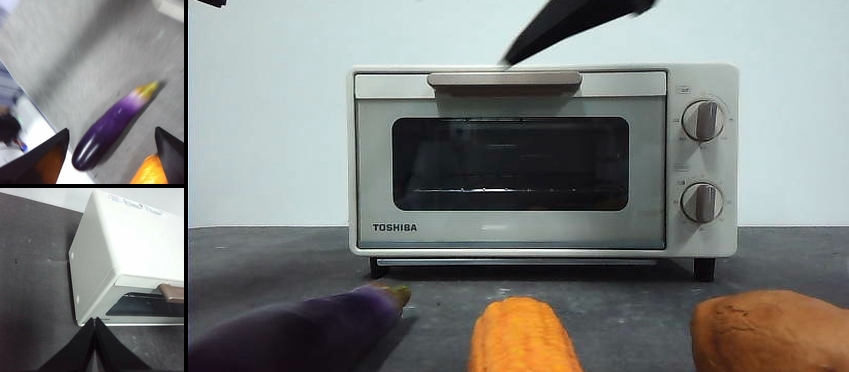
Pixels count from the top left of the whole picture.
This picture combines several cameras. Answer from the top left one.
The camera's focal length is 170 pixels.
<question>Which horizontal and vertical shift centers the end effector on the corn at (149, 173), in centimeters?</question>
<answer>5.0 centimeters right; 11.5 centimeters down.</answer>
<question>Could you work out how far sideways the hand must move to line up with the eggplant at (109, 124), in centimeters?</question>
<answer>0.5 centimeters left.</answer>
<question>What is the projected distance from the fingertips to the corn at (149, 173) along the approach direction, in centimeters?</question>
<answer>7.4 centimeters.</answer>
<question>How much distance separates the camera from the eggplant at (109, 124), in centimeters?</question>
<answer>29.3 centimeters.</answer>
